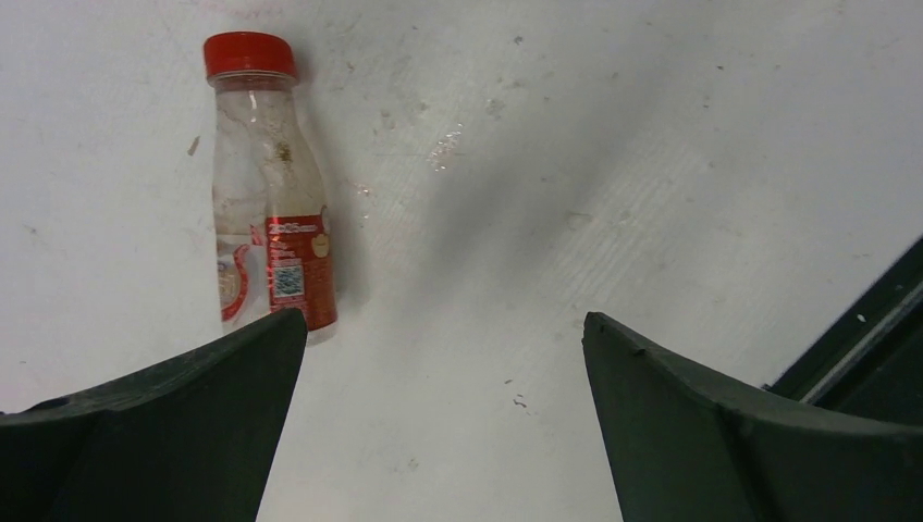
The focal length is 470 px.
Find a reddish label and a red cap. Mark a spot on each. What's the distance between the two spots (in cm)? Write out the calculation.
Reddish label: pixel (299, 269), depth ≈ 21.6 cm
Red cap: pixel (238, 51), depth ≈ 20.5 cm
Gap in the image plane ≈ 9.8 cm
Depth gap = 21.6 − 20.5 = 1.1 cm
Distance = √(gap in the image plane² + depth gap²) = √(9.8² + 1.1²) = 9.9 cm
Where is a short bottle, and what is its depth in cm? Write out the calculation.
Pixel: (267, 189)
Opposite edges: (213, 191), (322, 182)
Span in the image = √((322 − 213)² + (191 − 182)²) = 109 px
Real span ≈ 5.2 cm
Distance from the camera = focal length × real span ÷ span in the image = 470 × 5.2 ÷ 109 = 22.4 cm
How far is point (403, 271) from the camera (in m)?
0.27
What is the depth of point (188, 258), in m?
0.28
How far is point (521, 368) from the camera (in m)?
0.28
